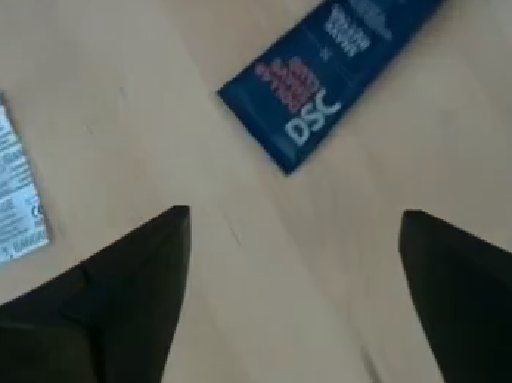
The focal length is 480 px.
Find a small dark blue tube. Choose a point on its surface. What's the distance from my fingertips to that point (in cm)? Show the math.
Where the fingertips would meet: pixel (294, 227), depth: about 11.0 cm
Small dark blue tube: pixel (291, 95), depth: about 18.6 cm
Forward = object depth - fingertip depth = 18.6 - 11.0 = 7.6 cm
Right of the fingertips: about 0.6 cm
Down from the fingertips: about -3.8 cm
Distance = sqrt(forward^2 + right^2 + down^2) = sqrt(7.6^2 + 0.6^2 + (-3.8)^2) = 8.5 cm
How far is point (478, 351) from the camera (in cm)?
7.6
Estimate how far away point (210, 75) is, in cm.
20.6
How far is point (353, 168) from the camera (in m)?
0.189
